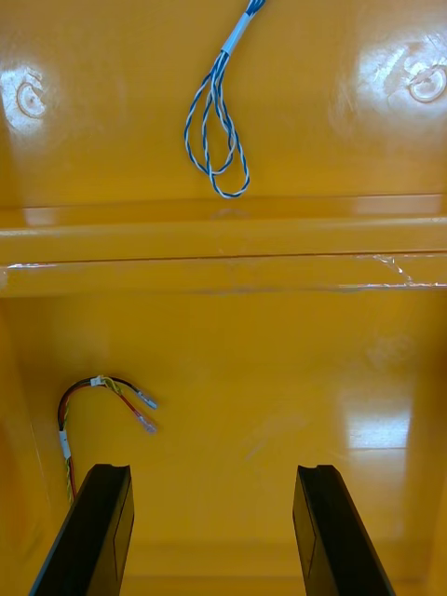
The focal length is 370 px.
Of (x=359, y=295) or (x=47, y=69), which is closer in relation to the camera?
(x=47, y=69)

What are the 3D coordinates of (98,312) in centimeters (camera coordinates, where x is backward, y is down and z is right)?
(-23.4, 0.9, -7.5)

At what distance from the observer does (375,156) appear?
0.664ft

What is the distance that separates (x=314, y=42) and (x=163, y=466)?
0.932 feet

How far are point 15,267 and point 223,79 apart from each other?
140mm

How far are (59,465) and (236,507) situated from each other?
139 mm

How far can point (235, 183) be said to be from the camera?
208mm

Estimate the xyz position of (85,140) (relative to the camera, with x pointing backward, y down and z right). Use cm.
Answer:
(-20.2, -8.7, -7.2)

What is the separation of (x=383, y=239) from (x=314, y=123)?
8.5 cm

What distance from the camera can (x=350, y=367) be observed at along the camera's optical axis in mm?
243

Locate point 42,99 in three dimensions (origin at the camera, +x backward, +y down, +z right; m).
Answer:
(-0.196, -0.107, -0.093)

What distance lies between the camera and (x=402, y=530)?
28.9 cm

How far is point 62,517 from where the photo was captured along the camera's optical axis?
29.1 centimetres

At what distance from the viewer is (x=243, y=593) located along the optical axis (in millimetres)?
305

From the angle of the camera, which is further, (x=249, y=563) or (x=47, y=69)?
(x=249, y=563)

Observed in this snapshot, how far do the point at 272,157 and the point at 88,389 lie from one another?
191mm

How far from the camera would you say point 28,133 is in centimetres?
20.2

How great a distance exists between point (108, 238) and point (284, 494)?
0.236 meters

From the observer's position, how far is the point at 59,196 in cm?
21.2

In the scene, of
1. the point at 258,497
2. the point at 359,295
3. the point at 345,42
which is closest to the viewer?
the point at 345,42

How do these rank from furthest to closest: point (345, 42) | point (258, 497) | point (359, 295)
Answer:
point (258, 497) → point (359, 295) → point (345, 42)

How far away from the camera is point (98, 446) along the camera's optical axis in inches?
10.53
